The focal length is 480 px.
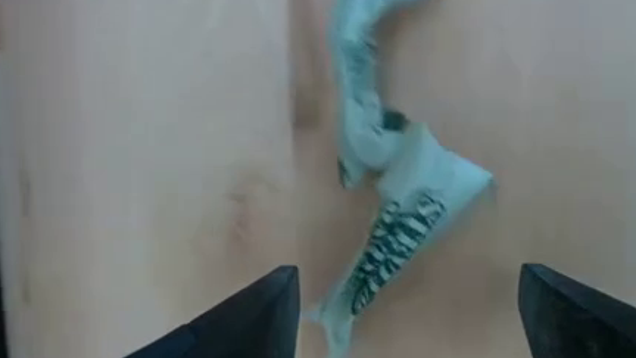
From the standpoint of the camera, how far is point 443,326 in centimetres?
11.4

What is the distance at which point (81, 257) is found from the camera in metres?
0.14

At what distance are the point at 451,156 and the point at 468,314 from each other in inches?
1.52

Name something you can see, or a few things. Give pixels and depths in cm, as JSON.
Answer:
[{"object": "crumpled pale green Stevia packet", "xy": [389, 199], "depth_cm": 10.8}]

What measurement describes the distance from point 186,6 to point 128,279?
7.7 centimetres

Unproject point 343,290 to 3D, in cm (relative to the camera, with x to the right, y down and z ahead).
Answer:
(0.6, 2.7, 11.4)

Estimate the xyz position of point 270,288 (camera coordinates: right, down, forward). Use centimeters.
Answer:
(-0.9, 2.1, 9.2)

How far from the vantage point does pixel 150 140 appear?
136 mm

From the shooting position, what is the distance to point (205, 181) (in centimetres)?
13.2

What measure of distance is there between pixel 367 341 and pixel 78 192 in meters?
0.09

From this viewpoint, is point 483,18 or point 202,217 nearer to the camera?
point 483,18

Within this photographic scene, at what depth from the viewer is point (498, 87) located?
0.354 feet

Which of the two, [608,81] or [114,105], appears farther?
[114,105]

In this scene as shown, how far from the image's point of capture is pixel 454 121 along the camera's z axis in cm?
11.1

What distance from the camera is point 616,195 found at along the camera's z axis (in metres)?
0.10

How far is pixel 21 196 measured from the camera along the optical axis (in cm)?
15.1

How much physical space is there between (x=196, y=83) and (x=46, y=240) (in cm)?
6.7

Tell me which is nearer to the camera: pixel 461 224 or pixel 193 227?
pixel 461 224
